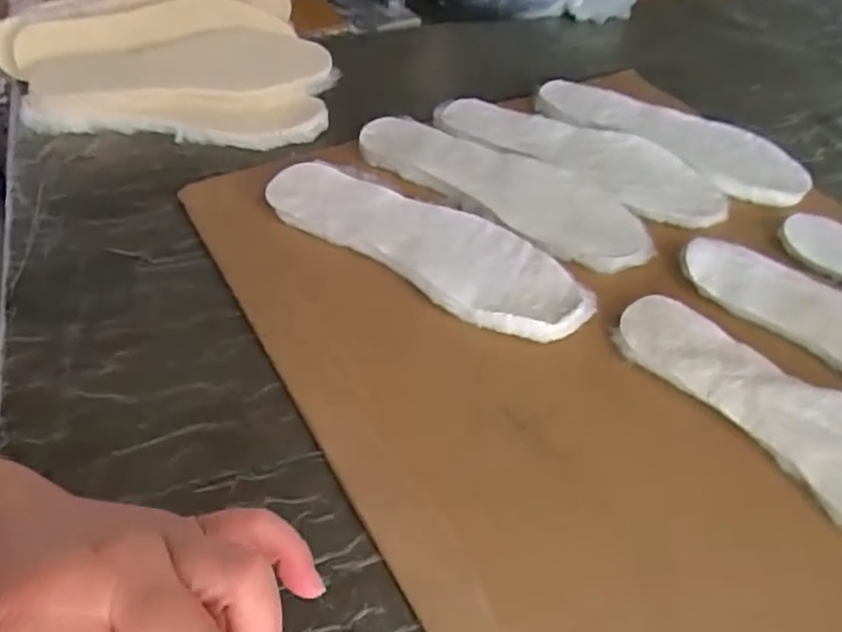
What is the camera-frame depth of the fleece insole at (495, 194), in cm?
57.3
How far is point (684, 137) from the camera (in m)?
0.64
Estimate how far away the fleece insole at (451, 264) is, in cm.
51.7
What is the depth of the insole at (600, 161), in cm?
62.0
